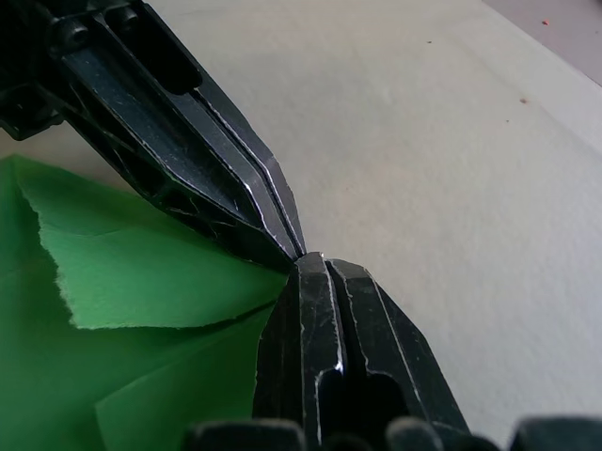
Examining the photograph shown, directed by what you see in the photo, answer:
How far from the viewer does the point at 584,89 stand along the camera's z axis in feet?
0.595

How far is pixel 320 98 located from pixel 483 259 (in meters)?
0.088

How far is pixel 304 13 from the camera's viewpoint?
180 millimetres

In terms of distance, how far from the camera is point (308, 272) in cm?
8.6

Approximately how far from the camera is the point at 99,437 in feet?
0.254

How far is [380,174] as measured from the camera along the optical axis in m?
0.136

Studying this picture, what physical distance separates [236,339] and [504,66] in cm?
18.4

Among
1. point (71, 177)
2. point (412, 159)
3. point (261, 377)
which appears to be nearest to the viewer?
point (261, 377)

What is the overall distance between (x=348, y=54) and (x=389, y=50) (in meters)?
0.022

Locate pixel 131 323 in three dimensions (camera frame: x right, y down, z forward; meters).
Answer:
(-0.040, 0.024, 0.087)

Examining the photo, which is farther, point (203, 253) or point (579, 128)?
point (579, 128)

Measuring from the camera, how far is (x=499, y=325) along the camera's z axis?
0.110m

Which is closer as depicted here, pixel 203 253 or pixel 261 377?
pixel 261 377

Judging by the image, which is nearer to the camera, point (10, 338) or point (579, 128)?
point (10, 338)

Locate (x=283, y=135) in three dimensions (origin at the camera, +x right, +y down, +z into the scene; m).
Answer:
(-0.006, -0.033, 0.138)

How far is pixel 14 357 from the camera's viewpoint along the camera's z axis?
8.3cm

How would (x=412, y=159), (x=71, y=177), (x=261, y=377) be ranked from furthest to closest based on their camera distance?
(x=412, y=159) > (x=71, y=177) > (x=261, y=377)

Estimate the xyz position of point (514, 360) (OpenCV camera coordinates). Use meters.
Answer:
(0.062, 0.040, 0.104)

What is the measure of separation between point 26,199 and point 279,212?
0.071 meters

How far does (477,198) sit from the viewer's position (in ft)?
0.455

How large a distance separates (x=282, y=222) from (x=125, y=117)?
4.6cm

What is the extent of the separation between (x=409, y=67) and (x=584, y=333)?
12.9 cm

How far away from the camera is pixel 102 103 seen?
82mm
